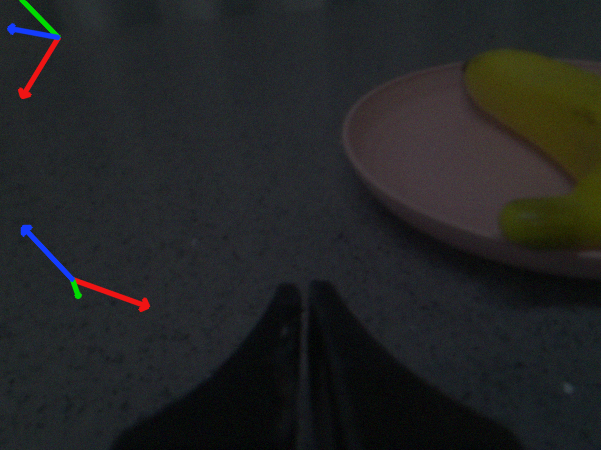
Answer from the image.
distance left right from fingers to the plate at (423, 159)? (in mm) right by 72
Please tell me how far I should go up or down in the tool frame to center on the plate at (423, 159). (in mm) up by 4
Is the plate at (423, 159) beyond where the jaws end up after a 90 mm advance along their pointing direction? Yes
